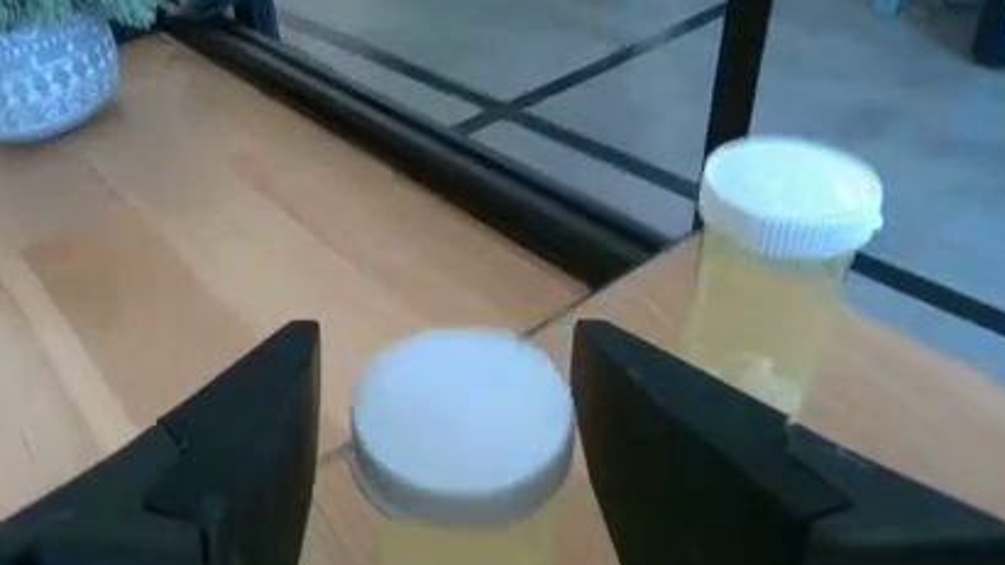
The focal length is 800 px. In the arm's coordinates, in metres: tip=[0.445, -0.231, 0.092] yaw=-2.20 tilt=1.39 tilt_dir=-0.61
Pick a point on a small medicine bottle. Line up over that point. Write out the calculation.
Small medicine bottle: at (460, 439)
Where the gripper would land: below the picture
Error right in the picture ≈ -0.002 m
Error up in the picture ≈ -0.023 m, after correcting for the viewing angle (in raw pixels, the point is above the landing spot)
Picture right, in the arm's axes = (cos(yaw), sin(yaw)) = (cos(-2.20), sin(-2.20)) = (-0.589, -0.808)
Picture up, in the arm's axes = (-sin(yaw), cos(yaw)) = (0.808, -0.589)
Move = error right · picture right + error up · picture up = -0.002 · (-0.589, -0.808) + (-0.023) · (0.808, -0.589) = (-0.017, 0.015) m
Target = tip + move = (0.445, -0.231) + (-0.017, 0.015) = (0.428, -0.216) m
Length of the move = √((-0.017)² + 0.015²) = 0.023 m
Lined up before the move (within 0.02 m)? 0.023 ≥ 0.02, so no
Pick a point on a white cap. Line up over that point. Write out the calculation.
White cap: at (551, 429)
Where the gripper would land: below the picture
Error right in the picture ≈ 0.007 m
Error up in the picture ≈ -0.022 m, after correcting for the viewing angle (in raw pixels, the point is above the landing spot)
Picture right, in the arm's axes = (cos(yaw), sin(yaw)) = (cos(-2.20), sin(-2.20)) = (-0.589, -0.808)
Picture up, in the arm's axes = (-sin(yaw), cos(yaw)) = (0.808, -0.589)
Move = error right · picture right + error up · picture up = 0.007 · (-0.589, -0.808) + (-0.022) · (0.808, -0.589) = (-0.022, 0.007) m
Target = tip + move = (0.445, -0.231) + (-0.022, 0.007) = (0.423, -0.224) m
Length of the move = √((-0.022)² + 0.007²) = 0.023 m
Lined up before the move (within 0.02 m)? 0.023 ≥ 0.02, so no
